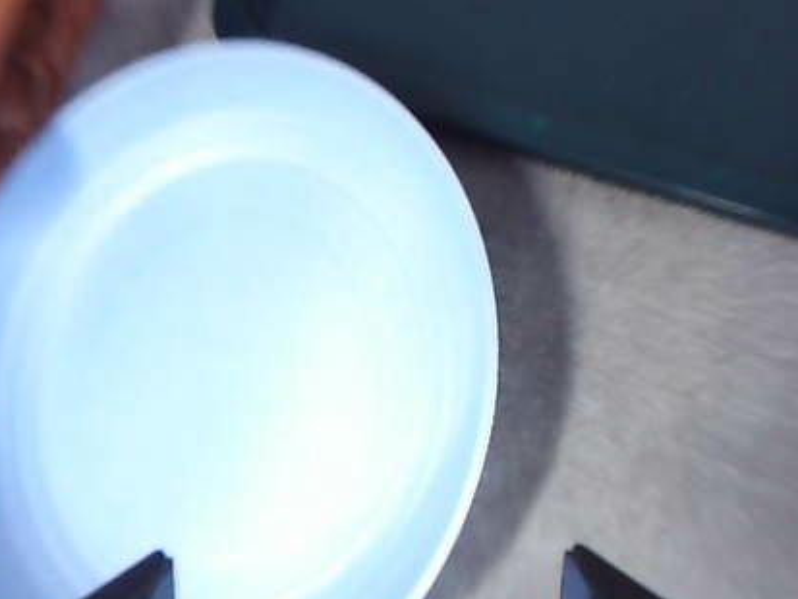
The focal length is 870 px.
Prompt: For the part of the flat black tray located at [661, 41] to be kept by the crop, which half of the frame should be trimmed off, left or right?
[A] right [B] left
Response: [B] left

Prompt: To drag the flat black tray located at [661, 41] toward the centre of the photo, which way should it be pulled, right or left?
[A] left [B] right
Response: [A] left

